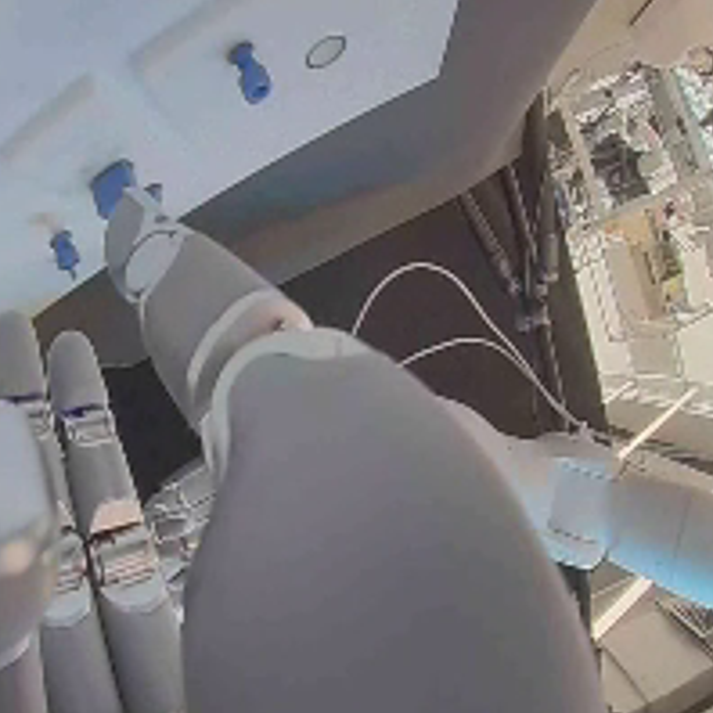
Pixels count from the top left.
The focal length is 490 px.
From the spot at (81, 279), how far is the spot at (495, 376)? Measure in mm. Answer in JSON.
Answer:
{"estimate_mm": 623}
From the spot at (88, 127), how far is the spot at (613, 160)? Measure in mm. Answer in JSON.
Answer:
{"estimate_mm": 3313}
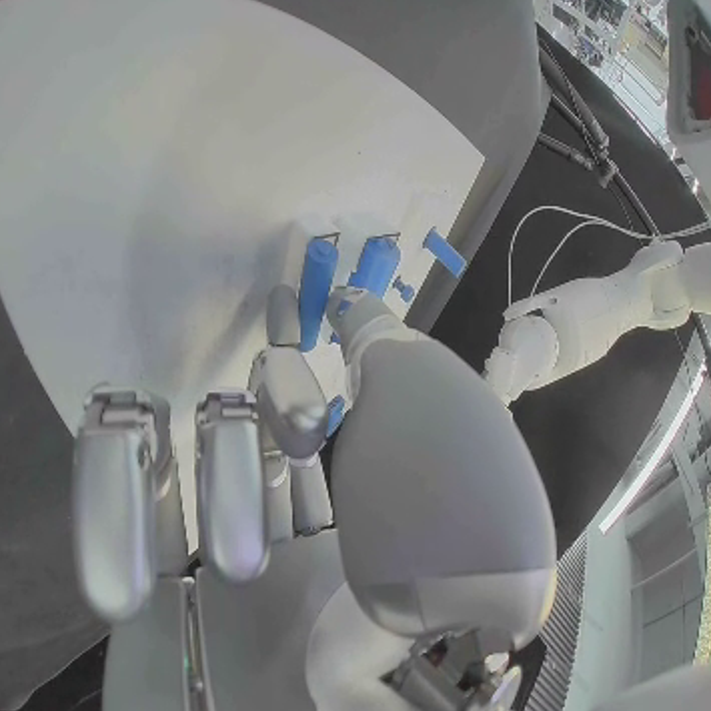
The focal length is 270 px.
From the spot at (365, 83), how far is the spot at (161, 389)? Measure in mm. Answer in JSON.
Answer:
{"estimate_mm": 146}
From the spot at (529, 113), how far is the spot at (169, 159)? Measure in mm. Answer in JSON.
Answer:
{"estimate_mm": 520}
